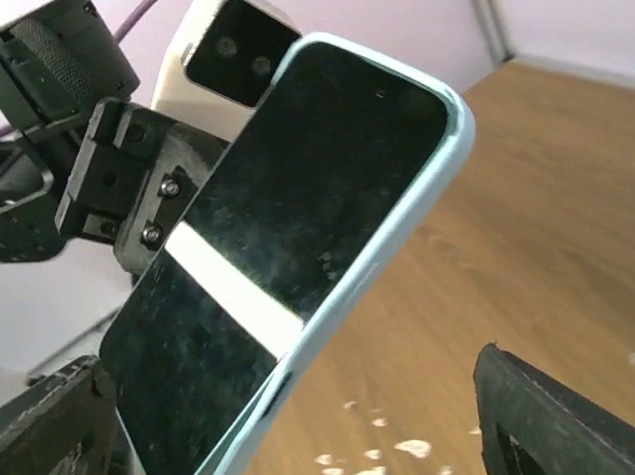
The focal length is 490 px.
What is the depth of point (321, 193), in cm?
14.3
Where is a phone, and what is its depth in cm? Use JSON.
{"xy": [353, 142], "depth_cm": 14.1}
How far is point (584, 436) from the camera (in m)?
0.061
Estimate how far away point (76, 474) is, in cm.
8.3
